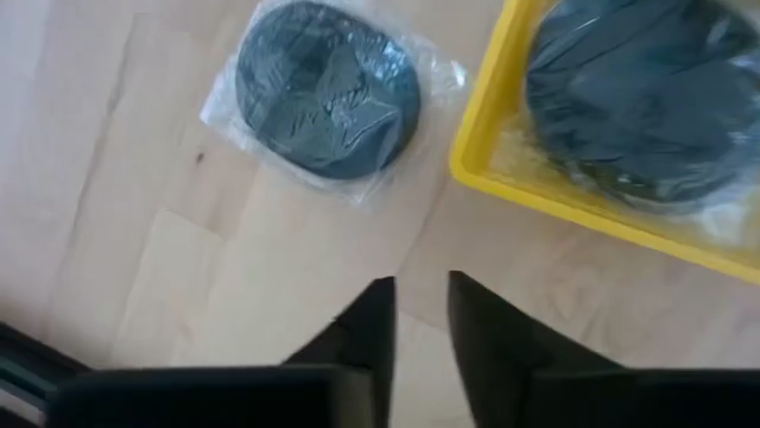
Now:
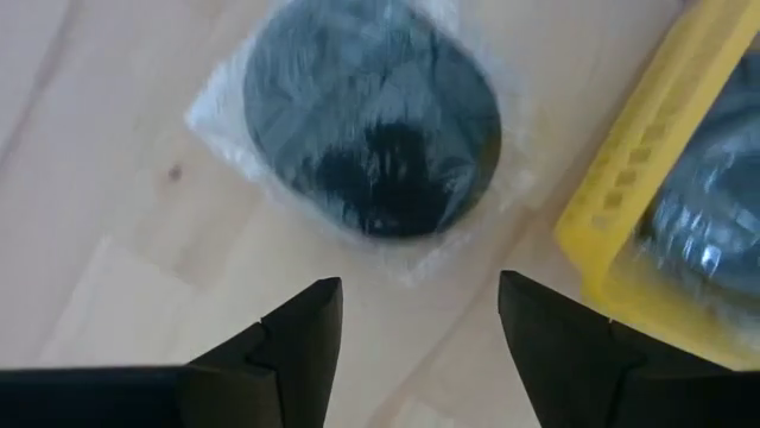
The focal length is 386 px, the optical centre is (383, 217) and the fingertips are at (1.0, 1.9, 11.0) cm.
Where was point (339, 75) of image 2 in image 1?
[295, 65]
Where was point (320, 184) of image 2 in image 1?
[291, 145]
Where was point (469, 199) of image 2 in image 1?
[401, 141]
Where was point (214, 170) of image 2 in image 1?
[224, 150]
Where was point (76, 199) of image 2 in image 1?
[139, 185]
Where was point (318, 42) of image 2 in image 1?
[279, 43]
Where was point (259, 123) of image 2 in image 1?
[247, 108]
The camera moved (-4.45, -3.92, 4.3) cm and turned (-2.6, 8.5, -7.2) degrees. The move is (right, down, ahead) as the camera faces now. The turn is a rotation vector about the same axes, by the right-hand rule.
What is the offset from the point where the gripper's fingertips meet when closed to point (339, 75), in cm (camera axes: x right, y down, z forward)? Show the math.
In image 1: (295, 65)
Lens distortion: small
With the camera's turn undone = (295, 65) rotated by (2.6, -8.5, 7.2) degrees = (252, 23)
Shift in x = 252 - 339 = -87 px
Pixels from centre = 252 - 383 = -131 px
Depth = (focal length * move right - pixels from centre * move ahead) / shift = (386 * (-4.45) - (-131) * 4.3) / (-87) = (-1717.7 - (-563.3)) / (-87) = -1154.4 / (-87) = 13.3 cm
Right of the camera = (x - centre x) * depth / focal length = (339 - 383) * 13.3 / 386 = -1.5 cm
Down from the camera = (y - centre y) * depth / focal length = (75 - 217) * 13.3 / 386 = -4.9 cm
Offset = (right, down, depth) - fingertips = (-1.5, -4.9, 13.3) - (1.0, 1.9, 11.0) = (-2.5, -6.8, 2.3) cm
Between the fingers? no
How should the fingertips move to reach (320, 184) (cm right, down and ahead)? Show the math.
In image 1: (291, 145)
Lens distortion: small
With the camera's turn undone = (291, 145) rotated by (2.6, -8.5, 7.2) degrees = (238, 108)
Shift in x = 238 - 320 = -82 px
Pixels from centre = 238 - 383 = -145 px
Depth = (focal length * move right - pixels from centre * move ahead) / shift = (386 * (-4.45) - (-145) * 4.3) / (-82) = (-1717.7 - (-623.5)) / (-82) = -1094.2 / (-82) = 13.3 cm
Right of the camera = (x - centre x) * depth / focal length = (320 - 383) * 13.3 / 386 = -2.2 cm
Down from the camera = (y - centre y) * depth / focal length = (184 - 217) * 13.3 / 386 = -1.1 cm
Offset = (right, down, depth) - fingertips = (-2.2, -1.1, 13.3) - (1.0, 1.9, 11.0) = (-3.2, -3.0, 2.3) cm
Between the fingers? no
